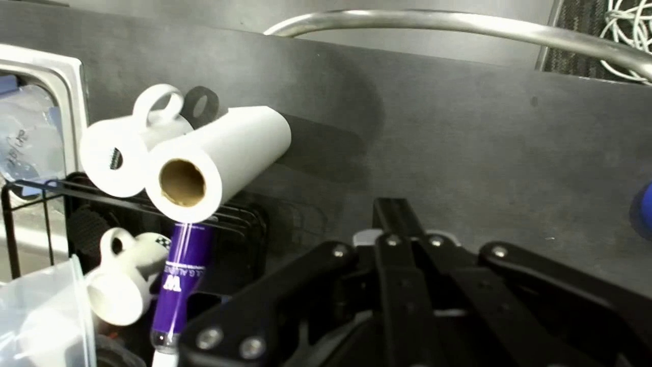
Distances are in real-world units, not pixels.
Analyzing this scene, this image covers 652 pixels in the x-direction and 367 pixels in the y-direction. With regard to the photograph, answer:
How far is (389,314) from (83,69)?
0.570 m

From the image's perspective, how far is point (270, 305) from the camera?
93 millimetres

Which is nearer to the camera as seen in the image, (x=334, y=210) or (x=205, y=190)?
(x=205, y=190)

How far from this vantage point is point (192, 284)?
0.431 meters

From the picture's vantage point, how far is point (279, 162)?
0.491 meters

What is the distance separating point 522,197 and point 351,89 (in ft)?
0.790

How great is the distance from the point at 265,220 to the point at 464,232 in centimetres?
25.6

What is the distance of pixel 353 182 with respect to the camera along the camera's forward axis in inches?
18.89

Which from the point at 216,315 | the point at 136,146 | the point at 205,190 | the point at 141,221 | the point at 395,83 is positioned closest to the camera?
the point at 216,315

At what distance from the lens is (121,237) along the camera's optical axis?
1.560 ft

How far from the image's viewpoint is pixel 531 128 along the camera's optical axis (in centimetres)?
42.7

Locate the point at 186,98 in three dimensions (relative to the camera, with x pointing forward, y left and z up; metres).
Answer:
(0.489, 0.182, 0.111)

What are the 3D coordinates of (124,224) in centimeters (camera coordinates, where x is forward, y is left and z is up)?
(51.4, 27.8, -5.6)

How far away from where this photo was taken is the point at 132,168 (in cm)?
41.7

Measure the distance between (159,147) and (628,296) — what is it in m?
0.291

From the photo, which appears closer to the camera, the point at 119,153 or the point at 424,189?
the point at 119,153

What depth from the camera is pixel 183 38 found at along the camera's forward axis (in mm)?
467

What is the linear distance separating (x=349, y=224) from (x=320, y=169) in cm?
8.3

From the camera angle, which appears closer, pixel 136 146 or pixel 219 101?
pixel 136 146

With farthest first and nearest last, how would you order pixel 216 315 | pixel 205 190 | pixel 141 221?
pixel 141 221, pixel 205 190, pixel 216 315

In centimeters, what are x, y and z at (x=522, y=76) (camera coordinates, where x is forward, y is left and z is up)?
(41.5, -21.8, 11.9)

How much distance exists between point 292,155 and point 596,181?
359 mm

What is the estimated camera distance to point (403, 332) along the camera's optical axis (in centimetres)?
7.7
